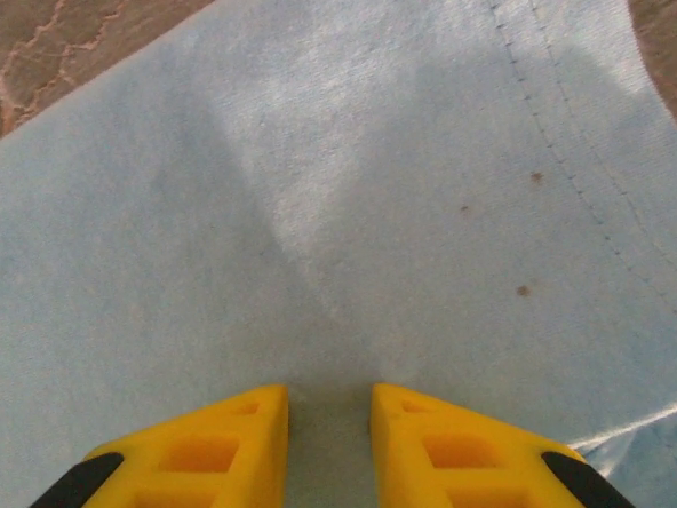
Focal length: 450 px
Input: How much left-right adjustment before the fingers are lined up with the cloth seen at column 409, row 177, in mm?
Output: right: 16 mm
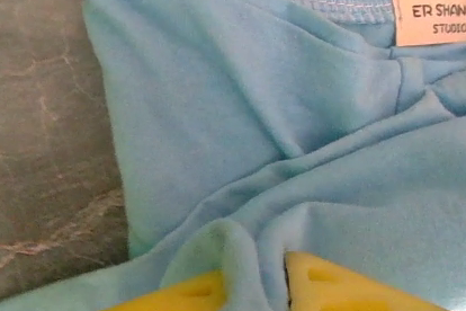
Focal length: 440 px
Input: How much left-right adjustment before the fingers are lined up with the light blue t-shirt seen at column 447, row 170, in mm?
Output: right: 48 mm
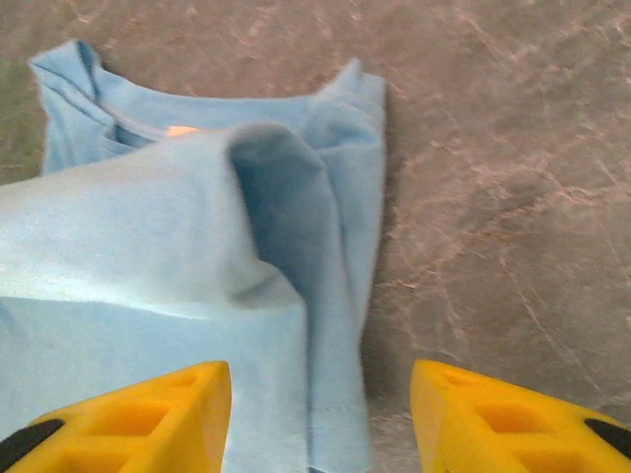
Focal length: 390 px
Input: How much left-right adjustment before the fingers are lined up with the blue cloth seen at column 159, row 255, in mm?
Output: left: 53 mm
